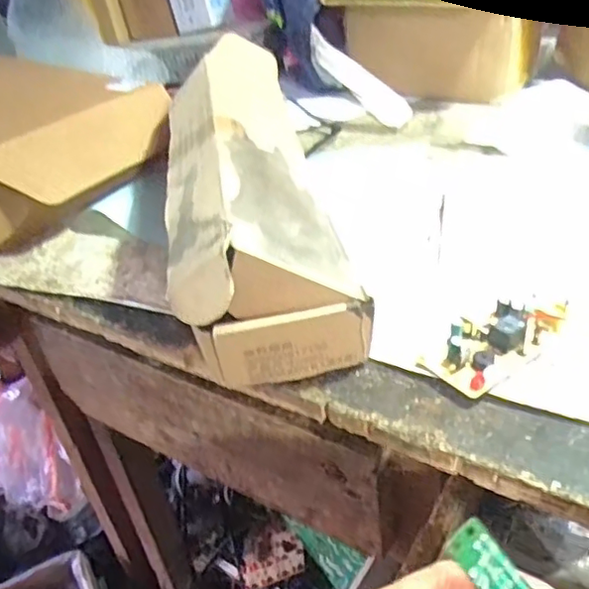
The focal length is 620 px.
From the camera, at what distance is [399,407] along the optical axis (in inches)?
14.81

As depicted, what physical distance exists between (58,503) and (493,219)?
97.8cm

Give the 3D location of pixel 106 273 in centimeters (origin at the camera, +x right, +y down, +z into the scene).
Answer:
(-16.7, -1.9, 54.8)

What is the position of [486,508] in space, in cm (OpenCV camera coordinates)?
(14.2, 15.8, 45.7)

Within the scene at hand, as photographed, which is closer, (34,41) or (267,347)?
(267,347)

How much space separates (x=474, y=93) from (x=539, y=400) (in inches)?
18.08

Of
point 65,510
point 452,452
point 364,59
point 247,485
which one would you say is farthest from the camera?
point 65,510

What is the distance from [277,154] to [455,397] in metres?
0.243

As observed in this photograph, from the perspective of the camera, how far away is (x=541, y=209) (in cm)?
55.1

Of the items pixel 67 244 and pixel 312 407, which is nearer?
pixel 312 407

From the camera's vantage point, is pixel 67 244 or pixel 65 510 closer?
pixel 67 244

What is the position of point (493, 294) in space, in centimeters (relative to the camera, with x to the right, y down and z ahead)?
(14.0, 0.0, 43.4)

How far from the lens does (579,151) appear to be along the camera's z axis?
60.8 cm

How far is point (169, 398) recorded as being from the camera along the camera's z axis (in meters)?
0.552

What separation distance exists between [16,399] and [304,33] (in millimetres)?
890

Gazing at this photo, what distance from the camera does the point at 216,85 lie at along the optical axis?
59.0cm

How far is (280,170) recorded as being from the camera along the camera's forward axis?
476 mm

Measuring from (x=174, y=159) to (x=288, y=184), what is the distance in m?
0.107

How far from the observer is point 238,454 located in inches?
21.20

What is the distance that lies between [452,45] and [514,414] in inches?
19.69

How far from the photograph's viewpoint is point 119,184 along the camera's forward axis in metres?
0.648

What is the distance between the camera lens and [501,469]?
13.08 inches

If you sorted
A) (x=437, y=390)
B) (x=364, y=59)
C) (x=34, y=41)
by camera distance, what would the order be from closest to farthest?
(x=437, y=390) < (x=364, y=59) < (x=34, y=41)
